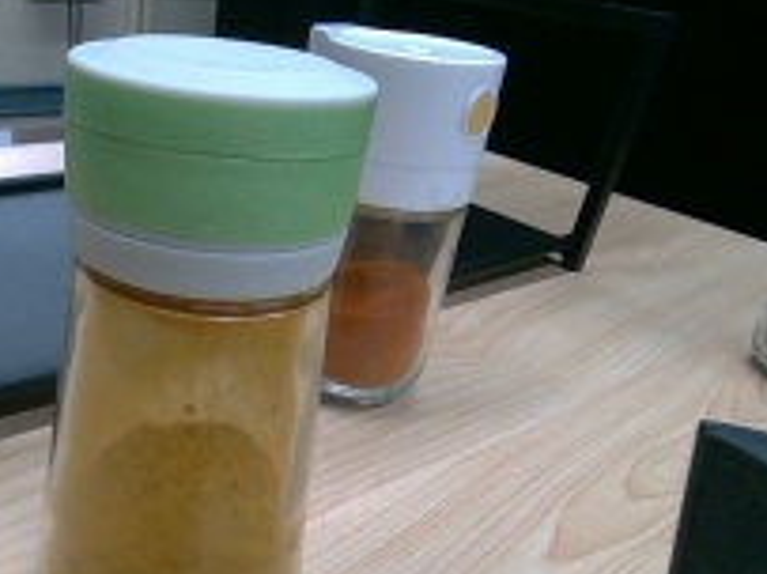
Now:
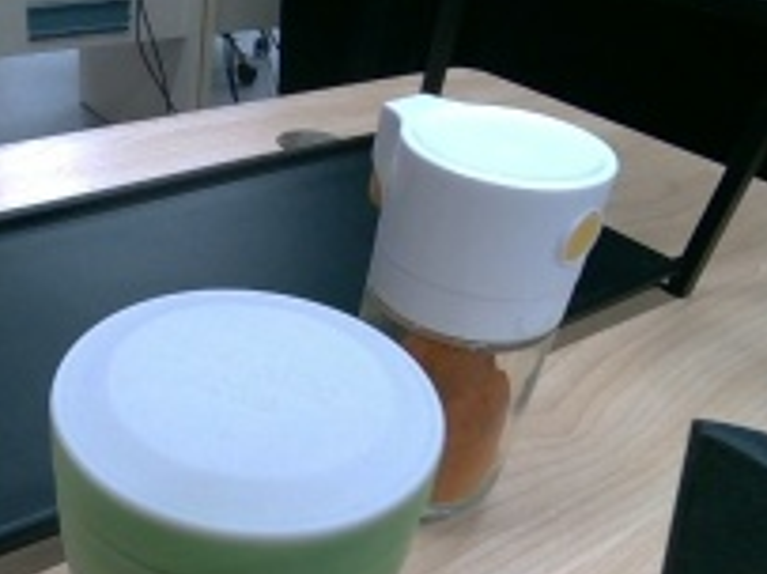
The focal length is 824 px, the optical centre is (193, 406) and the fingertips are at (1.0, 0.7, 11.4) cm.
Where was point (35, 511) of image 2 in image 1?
[6, 383]
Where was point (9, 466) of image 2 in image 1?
out of view
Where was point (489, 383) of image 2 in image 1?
[411, 283]
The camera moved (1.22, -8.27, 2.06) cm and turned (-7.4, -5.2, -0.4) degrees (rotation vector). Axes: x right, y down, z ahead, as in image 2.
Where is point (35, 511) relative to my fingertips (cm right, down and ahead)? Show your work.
Match in image 1: (6, 383)
Lens distortion: small
With the camera's turn undone = (6, 383) rotated by (7.4, 5.2, 0.4) degrees = (82, 276)
Disparity in y = 276 - 511 = -235 px
Pixels from centre = 276 - 406 = -130 px
Depth = (focal length * move down - pixels from centre * move ahead) / disparity = (824 * (-8.27) - (-130) * 2.06) / (-235) = (-6814.48 - (-267.8)) / (-235) = -6546.68 / (-235) = 27.9 cm
Right of the camera = (x - centre x) * depth / focal length = (35 - 193) * 27.9 / 824 = -5.3 cm
Down from the camera = (y - centre y) * depth / focal length = (511 - 406) * 27.9 / 824 = 3.6 cm
Offset = (right, down, depth) - fingertips = (-5.3, 3.6, 27.9) - (1.0, 0.7, 11.4) = (-6.3, 2.9, 16.5) cm
Between the fingers? no
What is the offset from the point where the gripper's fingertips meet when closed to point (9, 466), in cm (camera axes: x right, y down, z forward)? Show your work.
Match in image 1: out of view, so can't triangulate
Depth by eye: about 29.8 cm
Right of the camera = (x - centre x) * depth / focal length = (9 - 193) * 29.8 / 824 = -6.7 cm
Down from the camera = (y - centre y) * depth / focal length = (466 - 406) * 29.8 / 824 = 2.2 cm
Offset = (right, down, depth) - fingertips = (-6.7, 2.2, 29.8) - (1.0, 0.7, 11.4) = (-7.7, 1.5, 18.4) cm
Between the fingers? no
